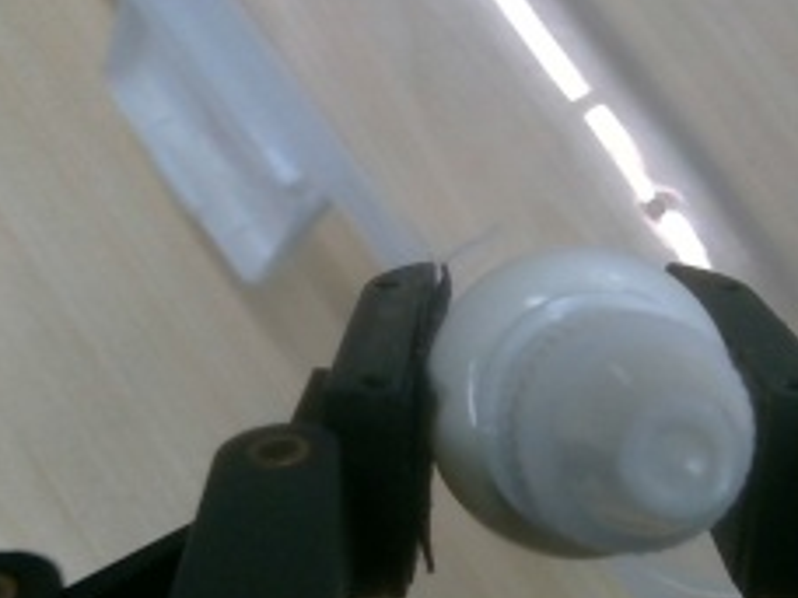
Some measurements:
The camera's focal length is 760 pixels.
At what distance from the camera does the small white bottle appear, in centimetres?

7.0

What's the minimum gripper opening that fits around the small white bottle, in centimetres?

3.1

